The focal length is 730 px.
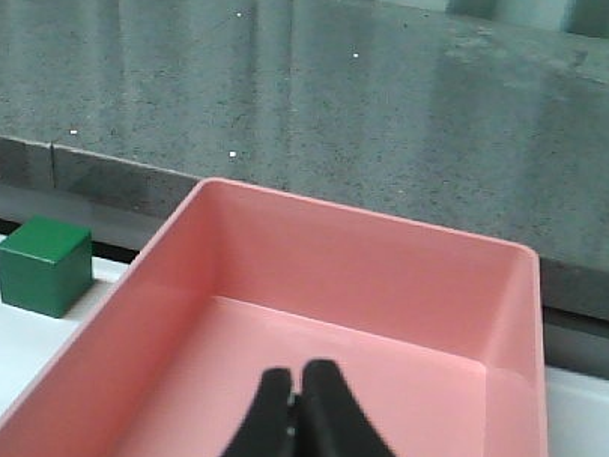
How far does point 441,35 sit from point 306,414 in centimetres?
86.4

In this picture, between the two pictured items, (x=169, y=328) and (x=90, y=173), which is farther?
(x=90, y=173)

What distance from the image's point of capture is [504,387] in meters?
0.459

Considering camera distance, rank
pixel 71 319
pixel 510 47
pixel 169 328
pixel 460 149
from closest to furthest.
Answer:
pixel 169 328, pixel 71 319, pixel 460 149, pixel 510 47

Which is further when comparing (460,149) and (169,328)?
(460,149)

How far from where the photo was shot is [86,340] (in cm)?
38.2

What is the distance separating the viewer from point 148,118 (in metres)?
0.613

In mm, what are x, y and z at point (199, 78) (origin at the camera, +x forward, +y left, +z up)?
(698, 100, 142)

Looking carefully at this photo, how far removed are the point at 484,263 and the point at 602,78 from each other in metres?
0.440

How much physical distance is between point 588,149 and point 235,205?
0.343 m

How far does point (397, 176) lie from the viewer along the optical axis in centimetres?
57.7

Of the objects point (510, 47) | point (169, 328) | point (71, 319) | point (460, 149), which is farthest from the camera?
point (510, 47)

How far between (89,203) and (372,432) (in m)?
0.517

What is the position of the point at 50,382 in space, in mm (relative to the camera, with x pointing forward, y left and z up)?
(354, 121, -73)

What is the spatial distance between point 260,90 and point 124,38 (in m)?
0.179

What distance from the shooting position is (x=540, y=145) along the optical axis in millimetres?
661

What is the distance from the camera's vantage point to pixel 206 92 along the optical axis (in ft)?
2.207

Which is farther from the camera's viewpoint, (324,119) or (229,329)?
(324,119)

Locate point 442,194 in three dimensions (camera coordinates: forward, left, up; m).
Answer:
(0.560, -0.105, 0.026)

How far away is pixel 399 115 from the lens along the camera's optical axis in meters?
0.683

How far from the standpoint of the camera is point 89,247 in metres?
0.544

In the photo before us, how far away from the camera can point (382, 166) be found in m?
0.590

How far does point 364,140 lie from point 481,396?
237mm
